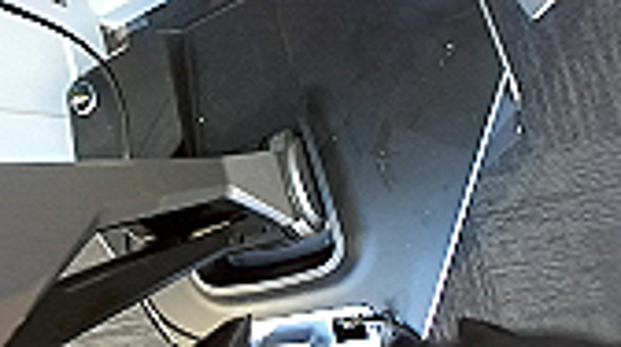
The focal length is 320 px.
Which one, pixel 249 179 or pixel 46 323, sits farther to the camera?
pixel 249 179

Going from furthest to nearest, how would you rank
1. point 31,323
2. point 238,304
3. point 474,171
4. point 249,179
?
point 238,304, point 474,171, point 249,179, point 31,323

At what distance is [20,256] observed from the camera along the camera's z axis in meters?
0.117

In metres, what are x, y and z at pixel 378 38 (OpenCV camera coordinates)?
(0.096, -0.171, 0.400)

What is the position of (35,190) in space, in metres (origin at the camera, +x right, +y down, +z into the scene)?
(-0.104, 0.005, 0.125)

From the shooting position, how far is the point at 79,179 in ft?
0.468

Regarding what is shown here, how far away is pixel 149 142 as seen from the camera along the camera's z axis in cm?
50.6

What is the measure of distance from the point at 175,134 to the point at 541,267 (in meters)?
0.690

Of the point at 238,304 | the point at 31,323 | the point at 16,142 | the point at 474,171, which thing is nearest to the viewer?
the point at 31,323

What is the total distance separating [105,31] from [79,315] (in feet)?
3.022

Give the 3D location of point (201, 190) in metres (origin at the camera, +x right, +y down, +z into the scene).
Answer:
(-0.070, 0.010, 0.226)

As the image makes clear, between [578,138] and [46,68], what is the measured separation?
1.016 metres

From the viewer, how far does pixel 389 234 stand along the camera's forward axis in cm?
38.1

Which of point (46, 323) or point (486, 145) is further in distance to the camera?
point (486, 145)

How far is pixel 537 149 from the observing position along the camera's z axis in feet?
1.953

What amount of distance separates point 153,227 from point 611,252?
74.2 cm

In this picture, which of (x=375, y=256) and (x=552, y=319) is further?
(x=552, y=319)

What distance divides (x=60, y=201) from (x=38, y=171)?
0.014 metres

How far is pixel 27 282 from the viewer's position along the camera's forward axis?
117mm

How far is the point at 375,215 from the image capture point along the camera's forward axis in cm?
38.7

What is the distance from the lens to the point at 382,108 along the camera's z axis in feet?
1.291

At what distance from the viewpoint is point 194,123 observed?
50.7cm

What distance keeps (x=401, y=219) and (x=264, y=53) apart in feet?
1.029
